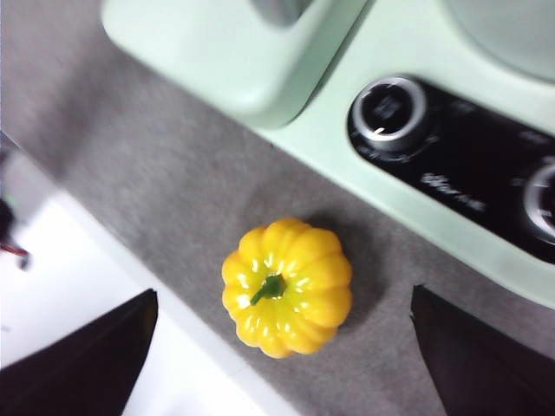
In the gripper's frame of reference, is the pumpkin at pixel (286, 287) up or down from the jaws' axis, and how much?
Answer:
2.0 in down
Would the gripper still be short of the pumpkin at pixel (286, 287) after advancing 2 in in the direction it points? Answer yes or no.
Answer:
yes
